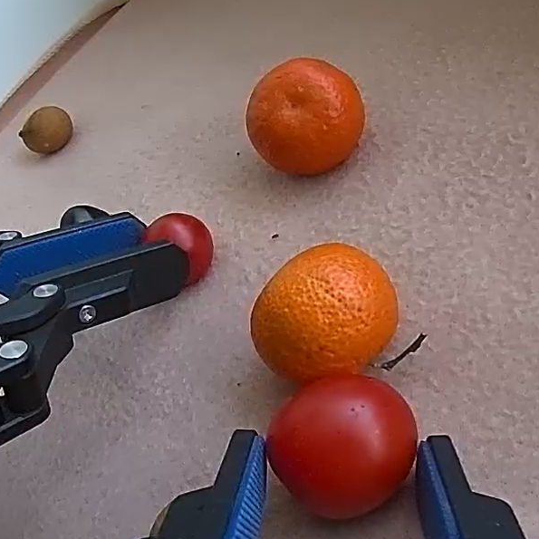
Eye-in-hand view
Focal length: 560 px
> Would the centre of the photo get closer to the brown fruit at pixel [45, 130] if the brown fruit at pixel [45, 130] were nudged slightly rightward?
yes
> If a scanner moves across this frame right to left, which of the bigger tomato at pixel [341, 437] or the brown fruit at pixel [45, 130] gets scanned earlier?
the bigger tomato
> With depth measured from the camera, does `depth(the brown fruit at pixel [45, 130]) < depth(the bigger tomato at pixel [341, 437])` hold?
no
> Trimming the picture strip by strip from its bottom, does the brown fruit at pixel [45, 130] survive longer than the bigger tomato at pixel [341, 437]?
yes
